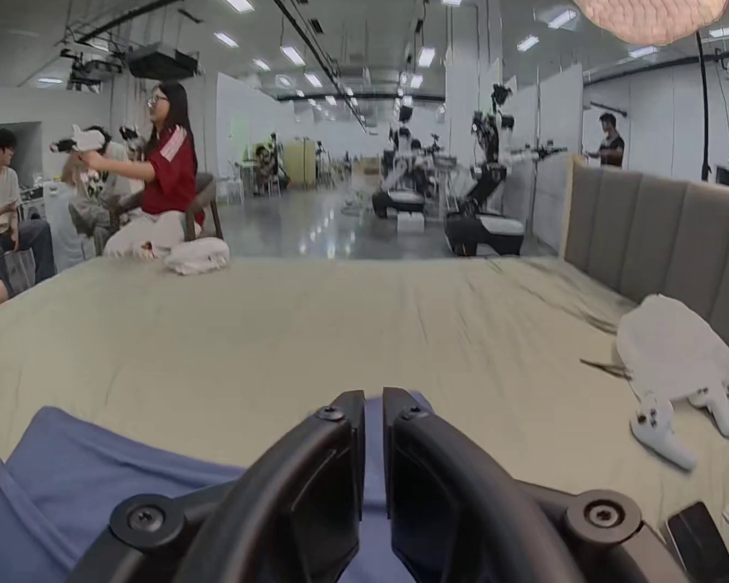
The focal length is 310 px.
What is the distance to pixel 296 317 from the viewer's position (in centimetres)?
65.3

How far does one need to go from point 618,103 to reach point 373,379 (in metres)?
9.148

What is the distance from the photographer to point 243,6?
3.201 m

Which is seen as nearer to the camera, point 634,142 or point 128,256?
point 128,256

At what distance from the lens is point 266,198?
5984mm

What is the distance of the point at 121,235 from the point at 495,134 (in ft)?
8.697

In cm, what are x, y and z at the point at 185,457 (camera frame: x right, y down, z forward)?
(-22.1, 21.0, 31.2)

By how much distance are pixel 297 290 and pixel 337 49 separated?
804.3 cm

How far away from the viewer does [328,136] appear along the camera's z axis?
6.762m

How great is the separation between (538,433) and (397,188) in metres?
4.320

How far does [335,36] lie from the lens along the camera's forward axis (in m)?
5.836

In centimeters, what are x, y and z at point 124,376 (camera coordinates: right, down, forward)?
(-41.4, 15.8, 42.5)

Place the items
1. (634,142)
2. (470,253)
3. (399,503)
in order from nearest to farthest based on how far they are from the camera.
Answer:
(399,503) → (470,253) → (634,142)

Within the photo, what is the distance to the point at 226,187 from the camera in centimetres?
587.1

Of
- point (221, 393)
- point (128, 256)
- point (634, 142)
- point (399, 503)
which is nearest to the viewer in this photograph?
point (399, 503)

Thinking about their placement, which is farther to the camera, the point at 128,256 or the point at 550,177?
the point at 550,177

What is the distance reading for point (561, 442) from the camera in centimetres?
32.6

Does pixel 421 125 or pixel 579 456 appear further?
pixel 421 125

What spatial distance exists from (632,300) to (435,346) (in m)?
0.576

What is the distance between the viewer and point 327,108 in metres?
6.637

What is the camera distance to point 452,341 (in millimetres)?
566

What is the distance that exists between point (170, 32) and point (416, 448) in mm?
8431

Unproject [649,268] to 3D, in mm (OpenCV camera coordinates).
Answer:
(715, -35, 558)
